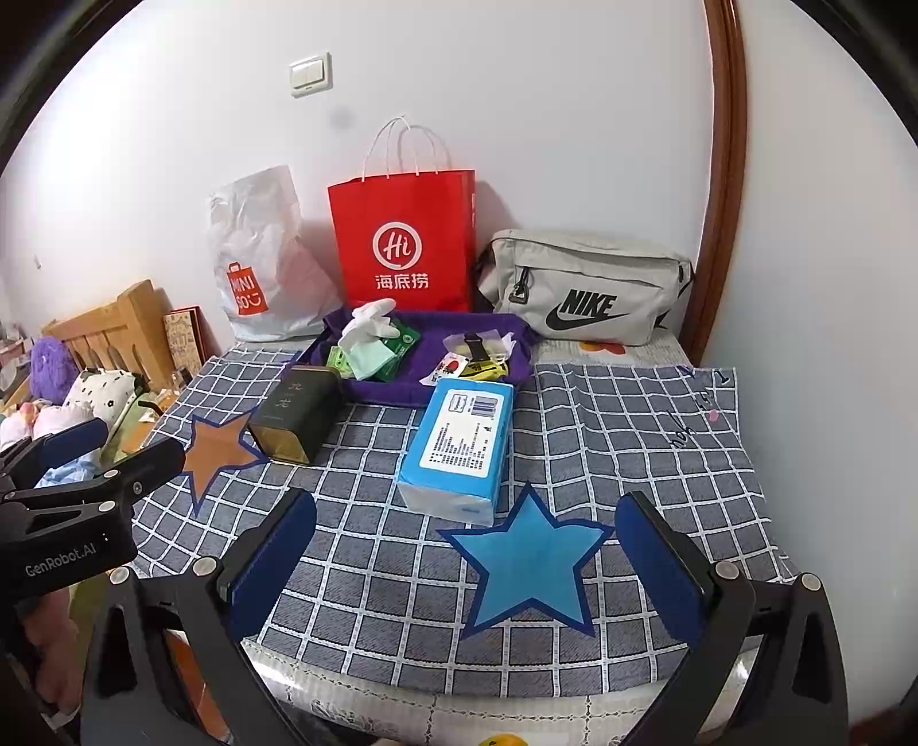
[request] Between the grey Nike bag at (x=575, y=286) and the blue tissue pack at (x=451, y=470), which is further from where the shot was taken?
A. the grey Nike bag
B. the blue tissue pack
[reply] A
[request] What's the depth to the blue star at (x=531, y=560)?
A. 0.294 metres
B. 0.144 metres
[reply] A
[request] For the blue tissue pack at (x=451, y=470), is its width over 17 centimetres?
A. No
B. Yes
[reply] A
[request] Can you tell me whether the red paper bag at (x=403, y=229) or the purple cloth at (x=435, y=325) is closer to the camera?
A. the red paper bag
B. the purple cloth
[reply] A
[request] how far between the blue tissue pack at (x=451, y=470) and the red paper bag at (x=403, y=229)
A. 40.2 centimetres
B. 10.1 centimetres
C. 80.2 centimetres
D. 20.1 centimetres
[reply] A
